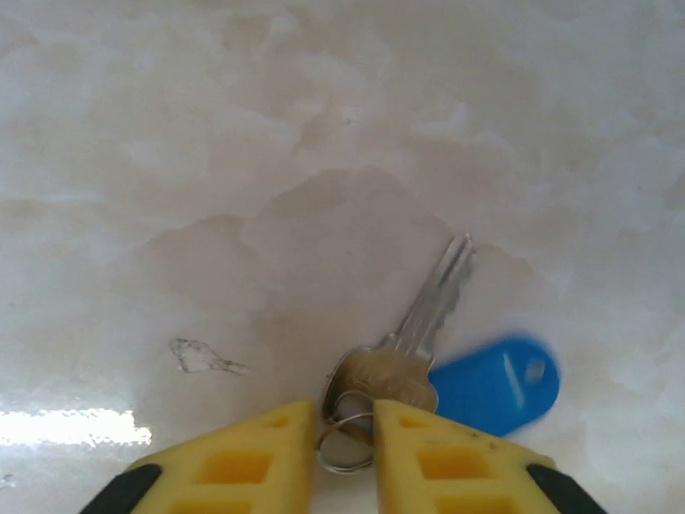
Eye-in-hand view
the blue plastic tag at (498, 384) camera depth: 103 mm
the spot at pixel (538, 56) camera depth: 96 mm
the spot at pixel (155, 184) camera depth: 83 mm
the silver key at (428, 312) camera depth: 98 mm
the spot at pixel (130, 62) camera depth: 79 mm
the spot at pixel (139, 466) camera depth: 64 mm
